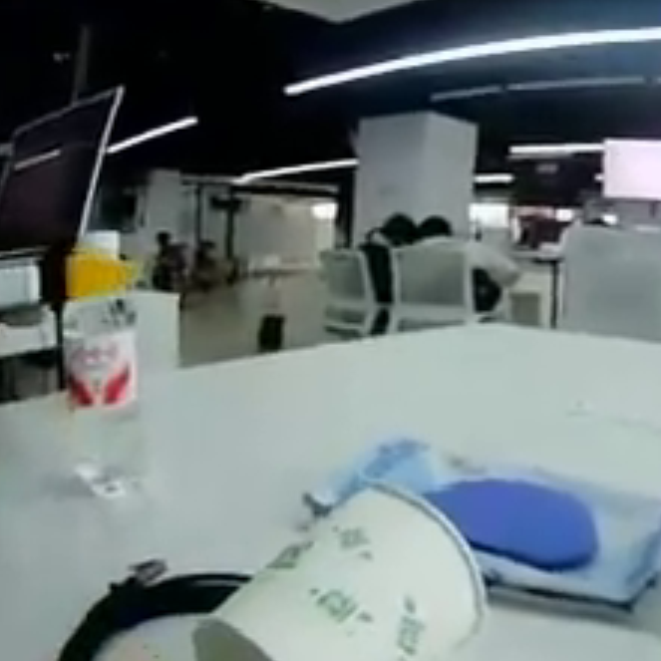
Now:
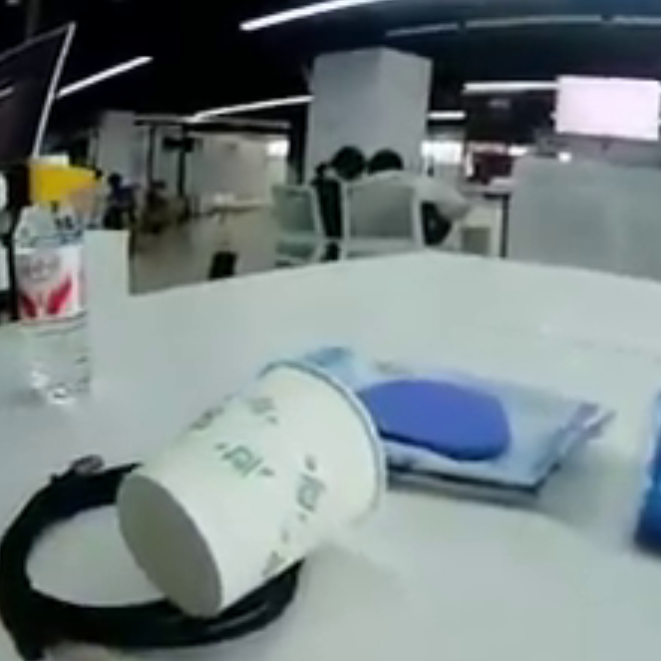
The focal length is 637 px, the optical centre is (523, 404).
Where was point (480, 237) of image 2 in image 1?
[530, 304]
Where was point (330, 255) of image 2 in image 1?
[381, 322]
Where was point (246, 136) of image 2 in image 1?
[292, 198]
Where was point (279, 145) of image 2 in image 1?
[326, 207]
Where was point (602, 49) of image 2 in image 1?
[645, 109]
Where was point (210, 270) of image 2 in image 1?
[260, 333]
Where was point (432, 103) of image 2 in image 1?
[478, 166]
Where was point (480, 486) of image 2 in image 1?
[570, 600]
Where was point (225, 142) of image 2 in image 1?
[272, 204]
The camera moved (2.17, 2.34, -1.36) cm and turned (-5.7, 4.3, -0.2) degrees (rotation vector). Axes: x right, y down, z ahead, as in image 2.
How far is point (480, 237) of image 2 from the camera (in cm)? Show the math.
Same point in image 1: (530, 304)
Lens distortion: small
Without the rotation = (530, 304) rotated by (5.7, -4.3, 0.2) degrees = (482, 237)
Parallax in x = 482 - 480 = 2 px, too small to triangulate
Depth ≈ 397.8 cm
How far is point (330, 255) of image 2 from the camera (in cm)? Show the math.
Same point in image 1: (381, 322)
Lens distortion: too large to triangulate
Depth ≈ 335.3 cm
